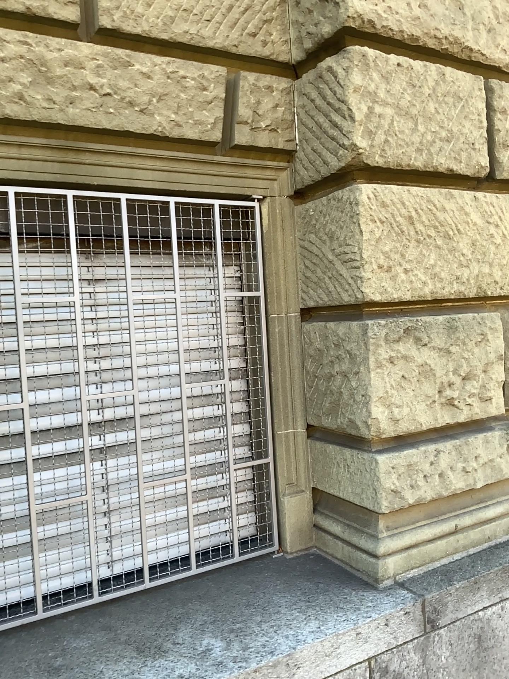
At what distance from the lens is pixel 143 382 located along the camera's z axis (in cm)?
229

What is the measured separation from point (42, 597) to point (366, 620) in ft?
3.71

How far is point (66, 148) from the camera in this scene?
1.96 metres

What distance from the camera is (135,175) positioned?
6.95ft

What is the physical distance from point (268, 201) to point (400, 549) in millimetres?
1489

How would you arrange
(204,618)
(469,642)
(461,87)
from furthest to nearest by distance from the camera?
(461,87) > (469,642) > (204,618)

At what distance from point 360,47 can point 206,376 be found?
145cm

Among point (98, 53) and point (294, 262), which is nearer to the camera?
point (98, 53)

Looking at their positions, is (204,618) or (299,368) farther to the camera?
(299,368)

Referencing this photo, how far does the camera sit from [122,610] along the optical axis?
2.00 meters

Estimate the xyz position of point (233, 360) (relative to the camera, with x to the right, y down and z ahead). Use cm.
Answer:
(-9, 12, 242)

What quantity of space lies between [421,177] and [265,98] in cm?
71

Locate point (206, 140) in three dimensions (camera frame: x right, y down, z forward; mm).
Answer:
(-182, -749, 2201)

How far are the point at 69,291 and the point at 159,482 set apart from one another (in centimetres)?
86

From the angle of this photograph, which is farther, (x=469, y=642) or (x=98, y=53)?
(x=469, y=642)

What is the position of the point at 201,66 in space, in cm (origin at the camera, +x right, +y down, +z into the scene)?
(-20, -102, 216)

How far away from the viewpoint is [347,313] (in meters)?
2.27

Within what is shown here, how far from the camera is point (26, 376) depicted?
2.05 metres

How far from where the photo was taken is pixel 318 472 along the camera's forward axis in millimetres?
2375

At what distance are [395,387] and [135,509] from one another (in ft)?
3.71

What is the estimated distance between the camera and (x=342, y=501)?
7.61ft

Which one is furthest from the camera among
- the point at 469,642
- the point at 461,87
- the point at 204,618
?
the point at 461,87

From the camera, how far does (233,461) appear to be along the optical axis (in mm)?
2447
